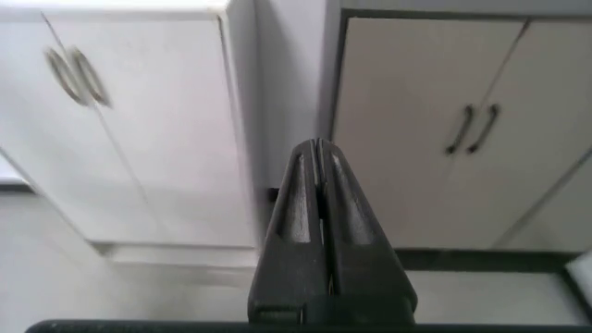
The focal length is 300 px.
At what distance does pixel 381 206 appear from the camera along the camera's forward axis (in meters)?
0.855

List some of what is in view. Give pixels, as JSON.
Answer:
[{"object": "white cabinet", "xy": [138, 120]}]
